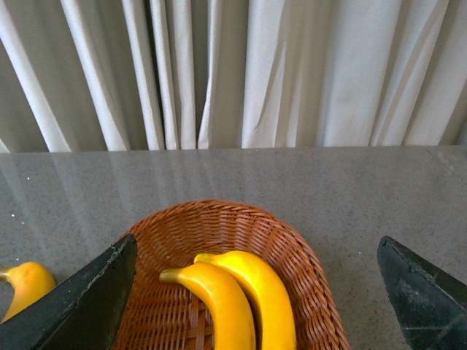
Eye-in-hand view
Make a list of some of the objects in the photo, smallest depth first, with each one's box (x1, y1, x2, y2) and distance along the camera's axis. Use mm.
- yellow banana: [160, 262, 255, 350]; 269 mm
- yellow banana: [194, 251, 296, 350]; 283 mm
- brown wicker basket: [112, 200, 350, 350]; 314 mm
- yellow banana: [0, 262, 55, 323]; 325 mm
- white curtain: [0, 0, 467, 152]; 608 mm

